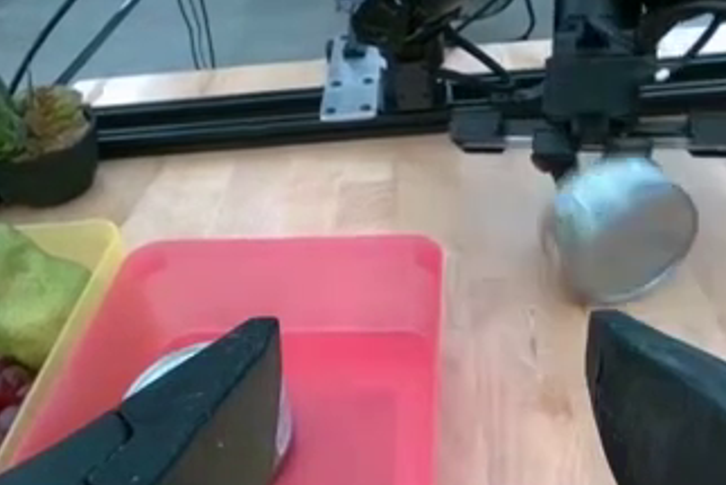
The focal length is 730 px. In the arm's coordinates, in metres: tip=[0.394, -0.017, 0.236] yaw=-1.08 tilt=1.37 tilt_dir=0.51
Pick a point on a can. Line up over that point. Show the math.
Can: at (623, 226)
Spot straight below the gripper: below the image
Offset right in the image ≈ 0.120 m
Offset up in the image ≈ 0.262 m
Image right, in the arm's axes = (cos(yaw), sin(yaw)) = (cos(-1.08), sin(-1.08)) = (0.471, -0.882)
Image up, in the arm's axes = (-sin(yaw), cos(yaw)) = (0.882, 0.471)
Move = offset right × image right + offset up × image up = 0.120 × (0.471, -0.882) + 0.262 × (0.882, 0.471) = (0.288, 0.018) m
Target = tip + move = (0.394, -0.017) + (0.288, 0.018) = (0.682, 0.001) m
Length of the move = √(0.288² + 0.018²) = 0.289 m
Lined up already (within 0.02 m)? 0.289 ≥ 0.02, so no
